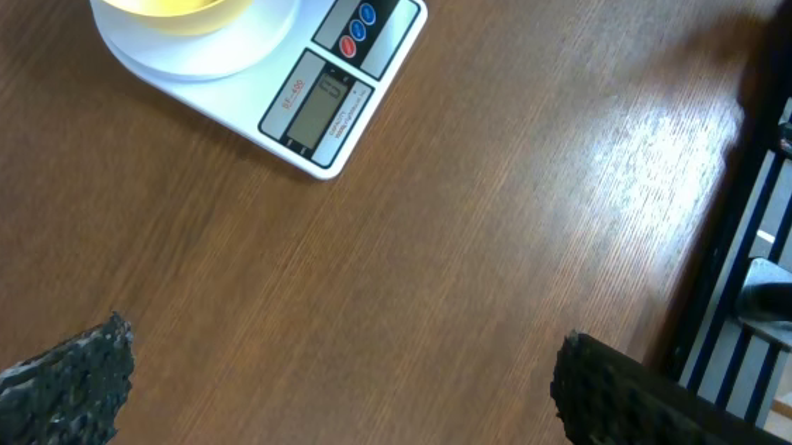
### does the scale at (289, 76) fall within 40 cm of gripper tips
yes

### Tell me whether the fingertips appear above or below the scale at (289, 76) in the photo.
below

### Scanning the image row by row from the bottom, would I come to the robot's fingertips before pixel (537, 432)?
no

